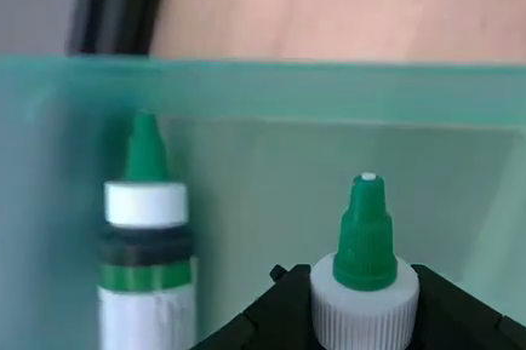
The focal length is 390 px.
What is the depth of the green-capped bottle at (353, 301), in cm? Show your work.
Real span ≈ 2.3 cm
Opposite edges: (312, 298), (416, 306)
Span in the image = √((416 - 312)² + (306 - 298)²) = 104 px
Distance from the camera = focal length × real span / span in the image = 390 × 2.3 / 104 = 8.6 cm
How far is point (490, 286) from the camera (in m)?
0.15
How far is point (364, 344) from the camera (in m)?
0.08
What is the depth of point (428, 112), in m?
0.14
